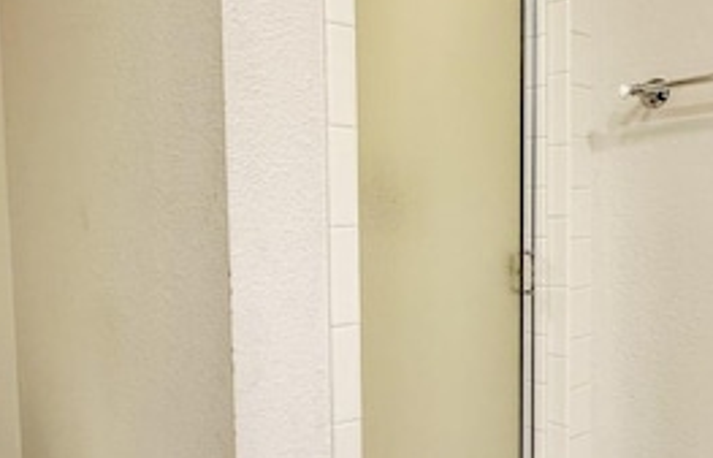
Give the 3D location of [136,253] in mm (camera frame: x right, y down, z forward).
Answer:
(-373, 45, 1193)

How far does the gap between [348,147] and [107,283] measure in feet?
1.70

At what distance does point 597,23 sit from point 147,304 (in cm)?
116

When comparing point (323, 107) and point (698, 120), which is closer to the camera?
point (323, 107)

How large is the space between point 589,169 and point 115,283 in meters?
1.06

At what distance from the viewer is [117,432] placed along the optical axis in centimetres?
127

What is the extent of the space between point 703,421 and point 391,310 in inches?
26.9

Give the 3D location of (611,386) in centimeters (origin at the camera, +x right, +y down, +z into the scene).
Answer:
(57, 36, 162)

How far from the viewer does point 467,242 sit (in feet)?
5.16

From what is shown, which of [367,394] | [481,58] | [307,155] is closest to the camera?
[307,155]

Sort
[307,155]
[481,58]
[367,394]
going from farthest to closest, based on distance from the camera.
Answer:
[481,58] > [367,394] > [307,155]

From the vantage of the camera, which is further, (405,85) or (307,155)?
(405,85)

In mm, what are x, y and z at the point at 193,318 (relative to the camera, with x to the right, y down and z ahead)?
(-244, 136, 1043)

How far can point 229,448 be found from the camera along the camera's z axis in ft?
3.19

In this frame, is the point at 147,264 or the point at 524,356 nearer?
the point at 147,264

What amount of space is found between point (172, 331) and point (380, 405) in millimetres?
479

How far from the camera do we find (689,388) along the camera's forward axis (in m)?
1.50

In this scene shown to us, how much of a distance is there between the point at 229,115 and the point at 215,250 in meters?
0.18

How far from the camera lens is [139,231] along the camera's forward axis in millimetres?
1185

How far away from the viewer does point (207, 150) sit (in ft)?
3.33

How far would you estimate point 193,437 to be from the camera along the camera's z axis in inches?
41.1

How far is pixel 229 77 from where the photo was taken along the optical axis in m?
0.99

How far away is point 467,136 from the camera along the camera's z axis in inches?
62.4
